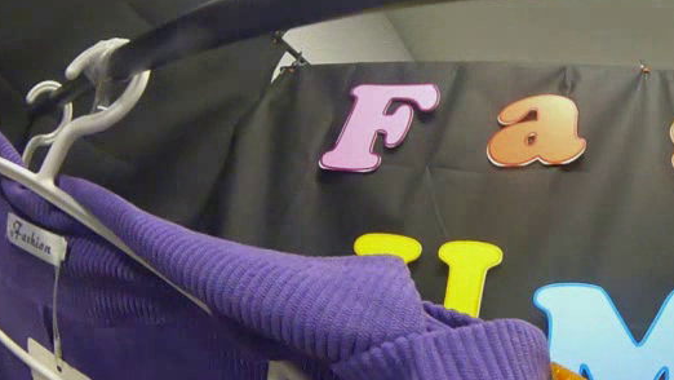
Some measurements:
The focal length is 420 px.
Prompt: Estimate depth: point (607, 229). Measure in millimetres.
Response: 625 mm

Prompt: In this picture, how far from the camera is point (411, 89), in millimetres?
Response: 1077 mm

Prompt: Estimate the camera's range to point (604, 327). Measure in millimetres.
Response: 519 mm

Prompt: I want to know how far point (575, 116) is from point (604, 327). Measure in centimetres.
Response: 57.2 cm

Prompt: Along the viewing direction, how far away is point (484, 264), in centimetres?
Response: 70.4 cm

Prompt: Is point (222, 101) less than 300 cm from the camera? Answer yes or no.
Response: Yes

